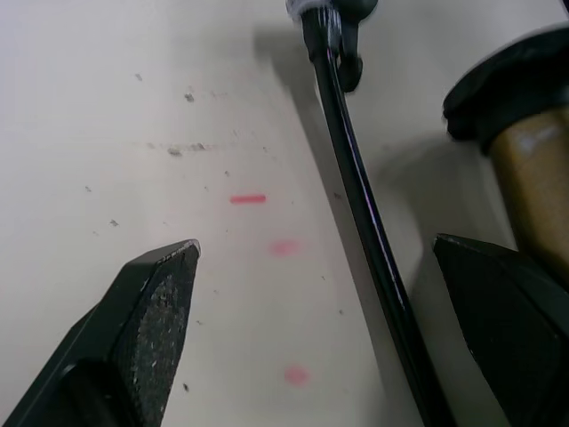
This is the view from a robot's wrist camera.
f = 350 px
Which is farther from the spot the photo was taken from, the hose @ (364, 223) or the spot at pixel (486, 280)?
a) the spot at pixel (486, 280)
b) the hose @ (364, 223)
b) the hose @ (364, 223)
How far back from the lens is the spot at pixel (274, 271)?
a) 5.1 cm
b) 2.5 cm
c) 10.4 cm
c) 10.4 cm
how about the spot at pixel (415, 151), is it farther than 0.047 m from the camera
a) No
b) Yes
b) Yes
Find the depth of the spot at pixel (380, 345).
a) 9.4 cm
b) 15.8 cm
a) 9.4 cm
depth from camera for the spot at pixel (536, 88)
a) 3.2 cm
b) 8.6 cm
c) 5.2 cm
b) 8.6 cm
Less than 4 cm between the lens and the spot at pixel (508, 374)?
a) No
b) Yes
a) No
